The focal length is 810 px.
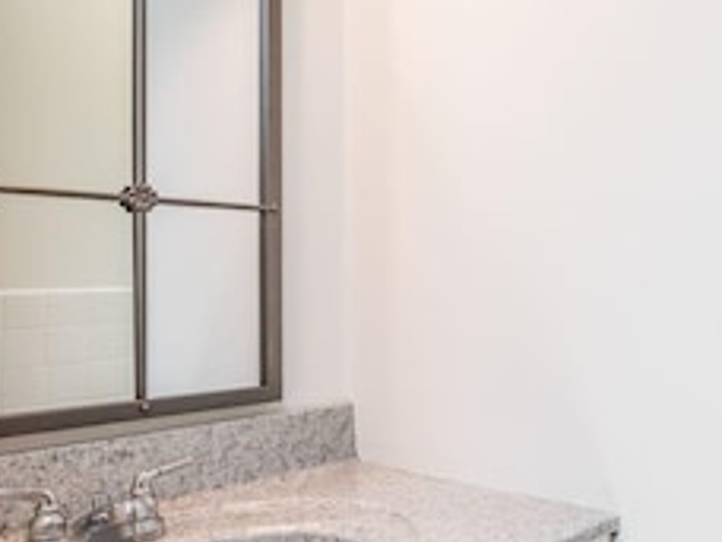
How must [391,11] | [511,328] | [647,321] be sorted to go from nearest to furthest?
[647,321] → [511,328] → [391,11]

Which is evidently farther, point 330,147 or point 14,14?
point 330,147

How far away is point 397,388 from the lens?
1443mm

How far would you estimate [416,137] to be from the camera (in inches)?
55.6

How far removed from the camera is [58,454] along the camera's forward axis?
1.25m

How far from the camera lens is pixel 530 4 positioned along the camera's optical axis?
1205 millimetres

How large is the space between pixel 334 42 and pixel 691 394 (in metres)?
0.94

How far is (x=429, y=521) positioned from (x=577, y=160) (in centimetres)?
55

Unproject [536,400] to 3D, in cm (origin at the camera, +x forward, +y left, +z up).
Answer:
(119, -27, -20)

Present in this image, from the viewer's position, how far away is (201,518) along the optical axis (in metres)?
1.25

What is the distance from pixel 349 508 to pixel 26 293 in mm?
539

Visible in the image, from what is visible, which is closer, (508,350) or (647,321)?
(647,321)

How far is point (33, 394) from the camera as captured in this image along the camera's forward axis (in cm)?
127

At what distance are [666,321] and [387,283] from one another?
58cm

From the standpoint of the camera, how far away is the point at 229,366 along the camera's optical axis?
4.69ft

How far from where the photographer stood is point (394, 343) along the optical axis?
4.76 ft

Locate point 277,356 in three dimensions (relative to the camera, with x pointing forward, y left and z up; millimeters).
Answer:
(1461, 124, -151)

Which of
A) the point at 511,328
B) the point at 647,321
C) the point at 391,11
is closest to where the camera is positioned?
the point at 647,321

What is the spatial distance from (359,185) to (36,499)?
0.72 metres

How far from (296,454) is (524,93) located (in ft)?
2.40

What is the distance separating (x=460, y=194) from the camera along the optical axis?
4.34 feet

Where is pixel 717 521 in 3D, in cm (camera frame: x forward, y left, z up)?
(95, -46, -32)

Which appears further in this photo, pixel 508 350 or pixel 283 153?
pixel 283 153
